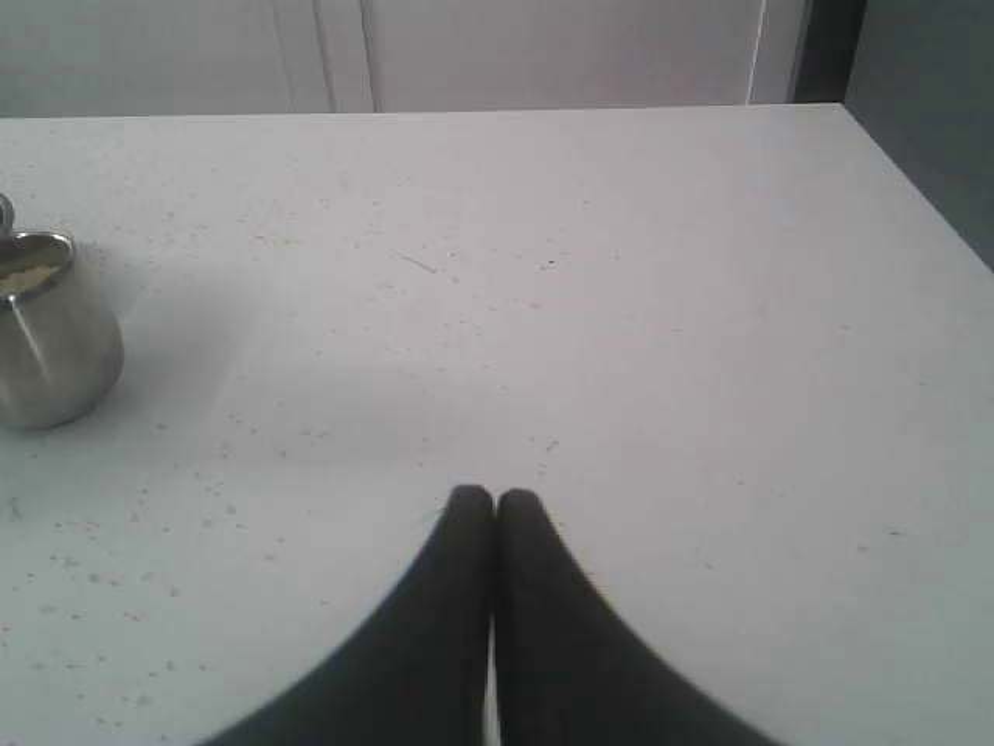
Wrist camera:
The fingertips would draw even with the cup after a forward move of 22.1cm.
The side of the gripper that the cup is on is the left.
